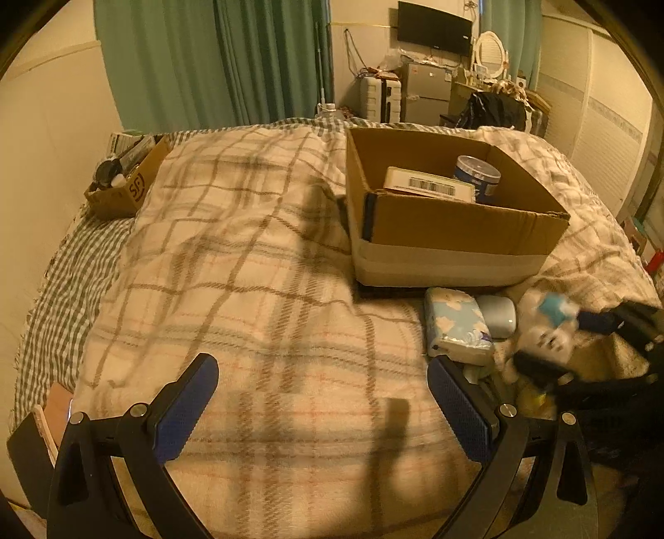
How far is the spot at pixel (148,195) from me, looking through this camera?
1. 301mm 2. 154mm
1

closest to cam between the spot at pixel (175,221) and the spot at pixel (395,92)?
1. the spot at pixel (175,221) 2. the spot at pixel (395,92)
1

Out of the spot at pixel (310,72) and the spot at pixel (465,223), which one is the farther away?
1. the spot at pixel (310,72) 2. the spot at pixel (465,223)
1

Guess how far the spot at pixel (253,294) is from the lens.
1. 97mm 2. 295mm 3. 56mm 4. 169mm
4

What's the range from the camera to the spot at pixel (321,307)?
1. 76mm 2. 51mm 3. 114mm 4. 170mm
4

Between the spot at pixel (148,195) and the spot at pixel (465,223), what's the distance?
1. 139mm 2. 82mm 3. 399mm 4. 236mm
3

